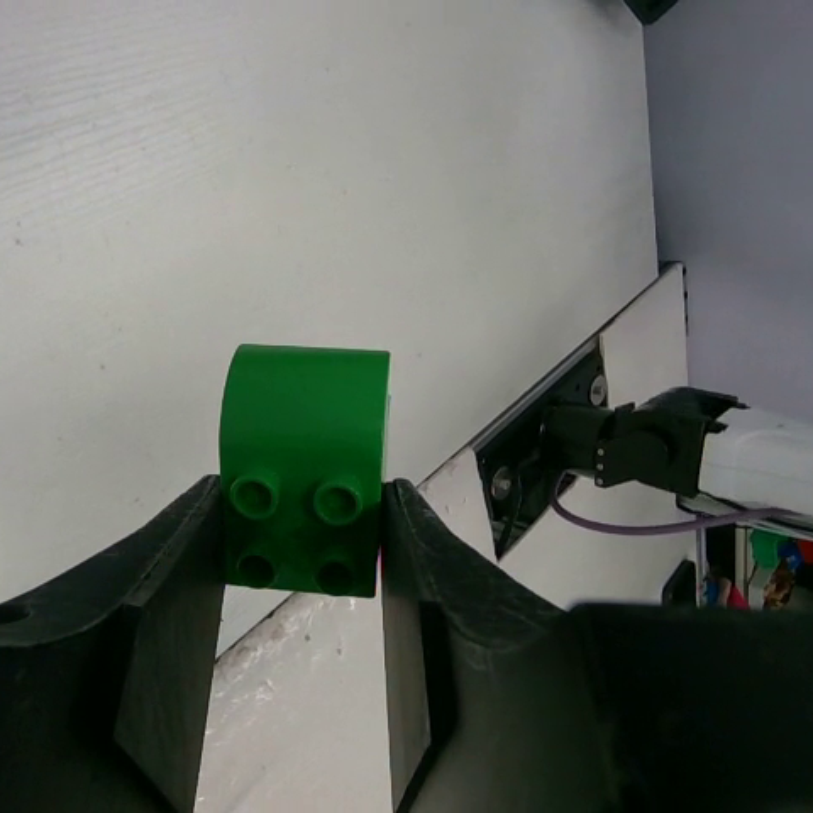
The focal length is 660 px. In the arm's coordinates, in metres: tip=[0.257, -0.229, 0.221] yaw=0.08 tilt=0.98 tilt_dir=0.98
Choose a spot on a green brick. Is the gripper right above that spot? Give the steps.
Green brick: pixel (300, 453)
Spot straight below the gripper: (10, 397)
Error right in the picture ≈ -0.013 m (as if seen from straight overhead; perspective puts the point's pixel right of the landing spot)
Error up in the picture ≈ 0.014 m (as if seen from straight overhead; perspective puts the point's pixel below the landing spot)
Picture right, in the arm's axes = (cos(yaw), sin(yaw)) = (cos(0.08), sin(0.08)) = (0.997, 0.080)
Picture up, in the arm's axes = (-sin(yaw), cos(yaw)) = (-0.080, 0.997)
Move = error right × picture right + error up × picture up = -0.013 × (0.997, 0.080) + 0.014 × (-0.080, 0.997) = (-0.014, 0.013) m
Target = tip + move = (0.257, -0.229) + (-0.014, 0.013) = (0.243, -0.216) m
Length of the move = √((-0.014)² + 0.013²) = 0.019 m
Lined up (within 0.02 m)? 0.019 < 0.02, so yes
